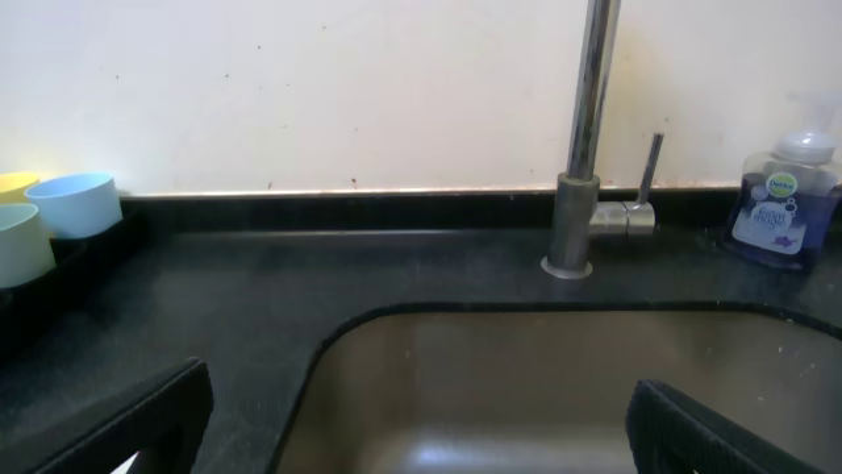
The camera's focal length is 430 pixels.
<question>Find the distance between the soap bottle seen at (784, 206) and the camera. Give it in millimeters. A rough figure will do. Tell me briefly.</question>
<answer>384 mm.</answer>
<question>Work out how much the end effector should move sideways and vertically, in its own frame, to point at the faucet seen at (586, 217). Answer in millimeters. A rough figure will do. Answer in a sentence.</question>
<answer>The gripper should go 139 mm right and 82 mm down.</answer>
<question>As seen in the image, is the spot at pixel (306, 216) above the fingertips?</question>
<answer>Yes.</answer>
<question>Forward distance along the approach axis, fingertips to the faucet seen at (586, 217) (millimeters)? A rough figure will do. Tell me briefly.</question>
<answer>269 mm more.</answer>
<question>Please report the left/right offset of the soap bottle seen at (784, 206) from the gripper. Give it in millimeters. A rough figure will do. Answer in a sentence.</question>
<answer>That's 323 mm right.</answer>
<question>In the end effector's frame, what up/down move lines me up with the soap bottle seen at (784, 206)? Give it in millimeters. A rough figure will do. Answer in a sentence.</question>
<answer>Move 78 mm down.</answer>
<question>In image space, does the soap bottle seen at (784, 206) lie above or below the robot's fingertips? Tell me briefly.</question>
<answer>In the image, the soap bottle seen at (784, 206) is above the robot's fingertips.</answer>
